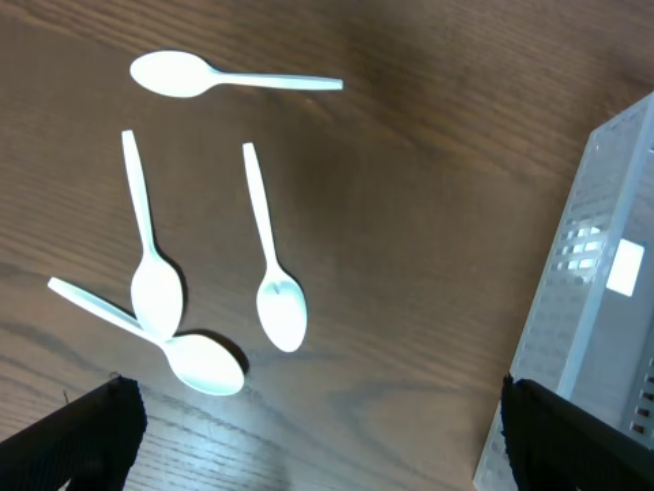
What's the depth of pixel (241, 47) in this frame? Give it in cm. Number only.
36.9
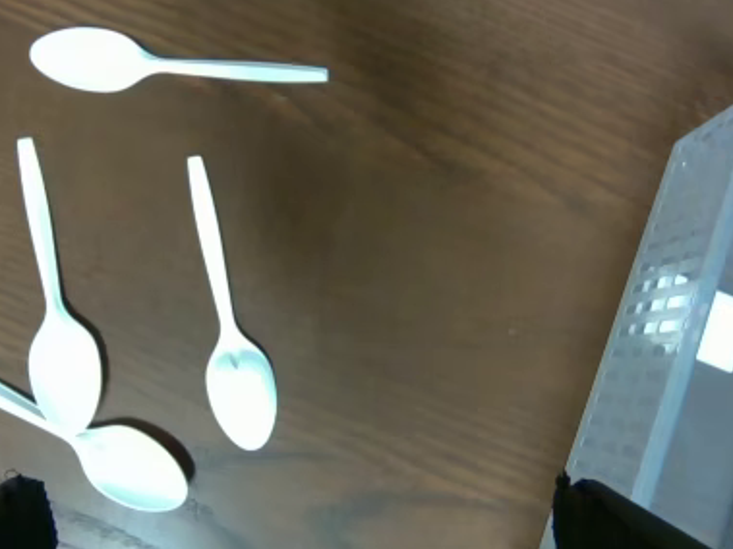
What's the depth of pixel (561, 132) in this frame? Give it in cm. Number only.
40.8
